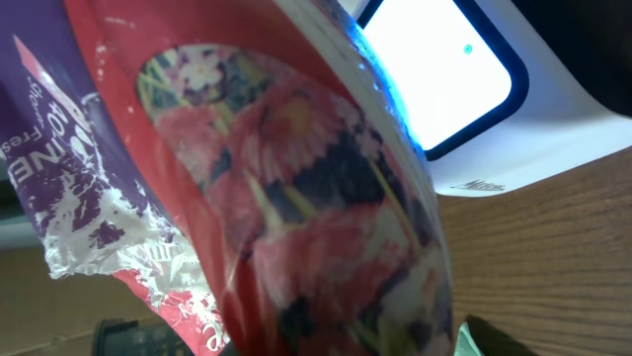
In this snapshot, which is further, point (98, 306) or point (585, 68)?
point (98, 306)

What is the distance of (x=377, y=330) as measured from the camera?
0.06 m

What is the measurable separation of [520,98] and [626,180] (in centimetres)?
7.4

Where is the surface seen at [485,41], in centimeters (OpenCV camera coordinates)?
(6.9, -5.4, 12.7)

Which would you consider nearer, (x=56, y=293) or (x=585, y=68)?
(x=585, y=68)

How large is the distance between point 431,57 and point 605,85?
6.9 centimetres

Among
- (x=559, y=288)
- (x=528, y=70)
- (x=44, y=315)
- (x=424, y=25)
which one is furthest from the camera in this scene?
(x=44, y=315)

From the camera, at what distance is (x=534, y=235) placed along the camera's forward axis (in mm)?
184

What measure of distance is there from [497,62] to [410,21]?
45 millimetres

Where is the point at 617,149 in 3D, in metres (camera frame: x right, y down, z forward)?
(0.135, -0.012, 0.141)

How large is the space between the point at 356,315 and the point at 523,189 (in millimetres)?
173

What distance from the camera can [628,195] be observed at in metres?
0.15

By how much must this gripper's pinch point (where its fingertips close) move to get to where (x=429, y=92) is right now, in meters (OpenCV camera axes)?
(0.055, -0.075, 0.057)

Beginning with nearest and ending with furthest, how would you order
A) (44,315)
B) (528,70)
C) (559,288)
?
(528,70) → (559,288) → (44,315)

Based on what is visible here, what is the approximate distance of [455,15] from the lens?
0.433ft

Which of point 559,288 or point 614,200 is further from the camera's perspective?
point 559,288

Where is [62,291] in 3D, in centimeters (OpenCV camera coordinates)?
(-55.5, 25.4, 70.3)

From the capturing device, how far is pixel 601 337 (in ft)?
0.53

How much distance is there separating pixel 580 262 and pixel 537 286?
0.095 ft

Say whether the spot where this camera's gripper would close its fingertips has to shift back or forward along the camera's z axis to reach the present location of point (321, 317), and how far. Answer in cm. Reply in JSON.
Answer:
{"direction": "back", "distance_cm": 3.6}

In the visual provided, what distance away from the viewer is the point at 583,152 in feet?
0.47

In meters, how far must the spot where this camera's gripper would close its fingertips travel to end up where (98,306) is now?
0.83

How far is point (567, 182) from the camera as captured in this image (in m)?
0.17

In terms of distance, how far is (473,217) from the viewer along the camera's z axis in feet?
0.72

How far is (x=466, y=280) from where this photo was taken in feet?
0.75

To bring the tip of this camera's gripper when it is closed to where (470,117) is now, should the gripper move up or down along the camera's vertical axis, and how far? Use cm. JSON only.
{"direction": "up", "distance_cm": 6.1}

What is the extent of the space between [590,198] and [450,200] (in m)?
0.09
